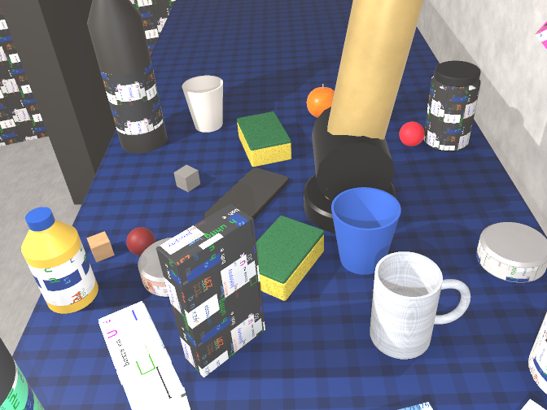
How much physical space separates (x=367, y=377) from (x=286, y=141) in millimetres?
443

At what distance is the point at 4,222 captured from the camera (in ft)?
7.356

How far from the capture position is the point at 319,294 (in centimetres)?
67.0

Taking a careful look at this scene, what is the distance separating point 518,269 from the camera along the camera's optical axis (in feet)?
2.126

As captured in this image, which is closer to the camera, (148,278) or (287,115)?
(148,278)

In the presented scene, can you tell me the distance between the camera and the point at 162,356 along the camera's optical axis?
0.393 metres

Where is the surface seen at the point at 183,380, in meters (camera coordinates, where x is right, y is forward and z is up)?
(-0.100, 0.582, -0.195)

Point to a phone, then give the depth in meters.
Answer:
[251,192], 0.835 meters

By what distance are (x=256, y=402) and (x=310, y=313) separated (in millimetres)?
133

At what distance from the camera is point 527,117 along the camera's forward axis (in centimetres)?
116.0

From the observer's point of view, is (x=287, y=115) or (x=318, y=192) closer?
(x=318, y=192)

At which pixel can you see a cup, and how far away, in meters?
(205,102), 0.961 meters

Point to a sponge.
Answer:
(264, 139)

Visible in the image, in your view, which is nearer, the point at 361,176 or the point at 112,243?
the point at 361,176

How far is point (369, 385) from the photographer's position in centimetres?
56.5

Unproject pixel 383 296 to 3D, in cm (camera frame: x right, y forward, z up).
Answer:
(11.4, 54.5, -9.5)

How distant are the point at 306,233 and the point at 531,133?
2.298ft

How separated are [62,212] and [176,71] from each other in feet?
4.222

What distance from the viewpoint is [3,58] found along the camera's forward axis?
2.516 m

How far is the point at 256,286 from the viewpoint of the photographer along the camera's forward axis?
0.577 meters
